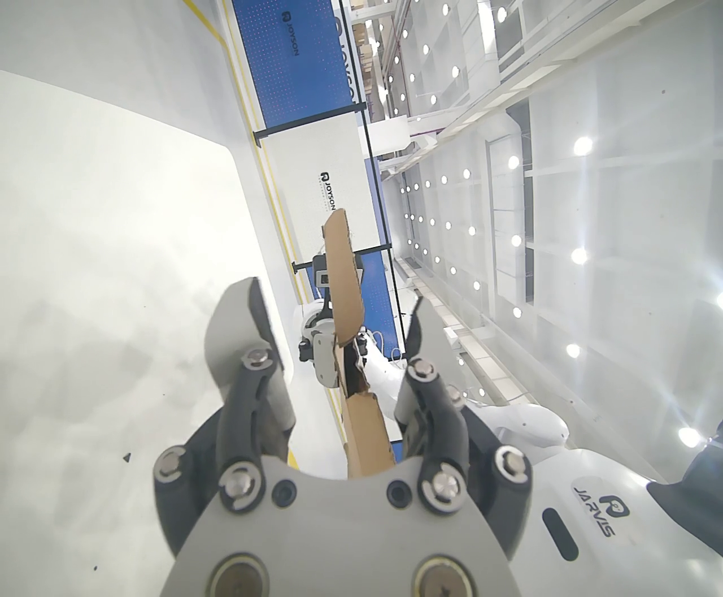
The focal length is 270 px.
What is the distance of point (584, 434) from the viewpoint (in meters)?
4.17

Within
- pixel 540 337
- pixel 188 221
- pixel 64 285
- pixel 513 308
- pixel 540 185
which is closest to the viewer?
pixel 64 285

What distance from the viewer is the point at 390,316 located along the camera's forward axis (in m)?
3.40

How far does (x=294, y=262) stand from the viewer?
3.24 metres

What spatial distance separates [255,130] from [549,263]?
15.973 ft

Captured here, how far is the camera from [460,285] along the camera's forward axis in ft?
23.48

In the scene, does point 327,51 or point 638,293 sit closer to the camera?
point 327,51

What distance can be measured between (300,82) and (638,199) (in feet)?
13.49

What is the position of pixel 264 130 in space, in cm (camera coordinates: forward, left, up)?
(269.7, 82.3, 175.9)

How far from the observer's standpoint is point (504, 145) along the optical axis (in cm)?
483.6

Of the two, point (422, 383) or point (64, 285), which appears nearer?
point (422, 383)

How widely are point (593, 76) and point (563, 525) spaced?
5.14 metres

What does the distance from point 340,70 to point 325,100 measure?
0.964 feet

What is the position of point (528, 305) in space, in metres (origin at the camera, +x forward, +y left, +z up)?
(5.113, -3.544, -0.038)

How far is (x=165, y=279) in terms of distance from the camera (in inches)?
13.21

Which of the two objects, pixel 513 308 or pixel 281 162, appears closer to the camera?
pixel 281 162

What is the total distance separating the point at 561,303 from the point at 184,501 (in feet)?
18.57

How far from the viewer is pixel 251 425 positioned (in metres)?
0.07

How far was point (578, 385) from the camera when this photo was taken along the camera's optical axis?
4305mm

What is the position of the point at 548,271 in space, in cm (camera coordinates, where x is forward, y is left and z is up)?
(452.3, -348.8, 54.9)

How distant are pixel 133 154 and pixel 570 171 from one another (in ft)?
17.30

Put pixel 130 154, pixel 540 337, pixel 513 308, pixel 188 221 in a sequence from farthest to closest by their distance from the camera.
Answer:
pixel 513 308, pixel 540 337, pixel 188 221, pixel 130 154

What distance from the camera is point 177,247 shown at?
367 mm
